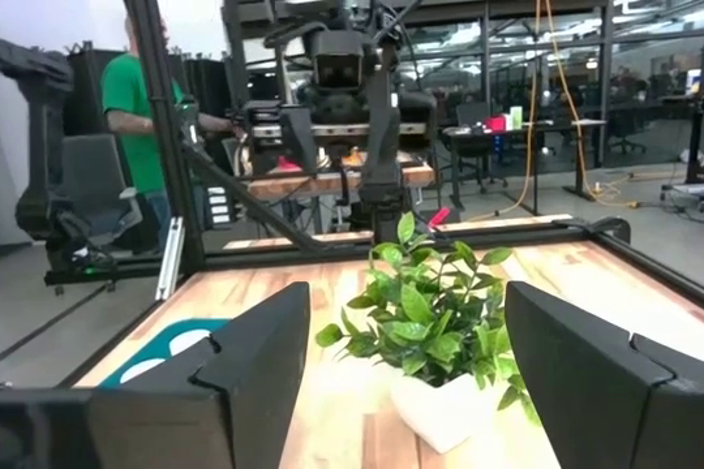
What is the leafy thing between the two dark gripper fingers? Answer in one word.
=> Plant
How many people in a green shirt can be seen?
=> Just one
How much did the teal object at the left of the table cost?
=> The photo can't tell
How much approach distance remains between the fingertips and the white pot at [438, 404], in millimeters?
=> 159 mm.
